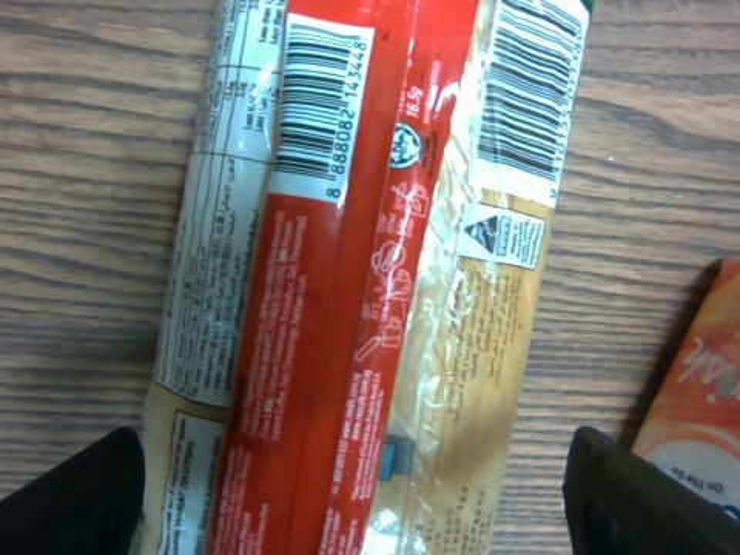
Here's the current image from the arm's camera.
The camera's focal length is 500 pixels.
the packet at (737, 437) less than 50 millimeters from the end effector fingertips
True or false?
false

